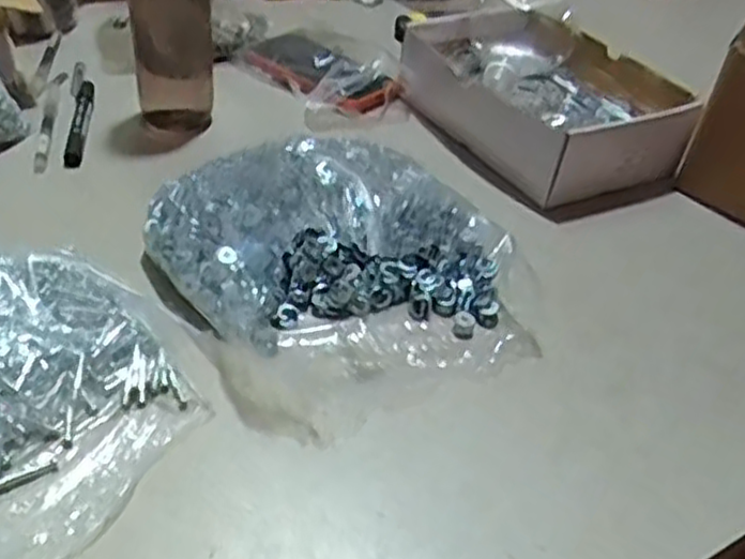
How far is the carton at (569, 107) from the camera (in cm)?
72.4
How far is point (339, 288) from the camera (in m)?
0.485
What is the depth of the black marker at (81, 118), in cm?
69.0
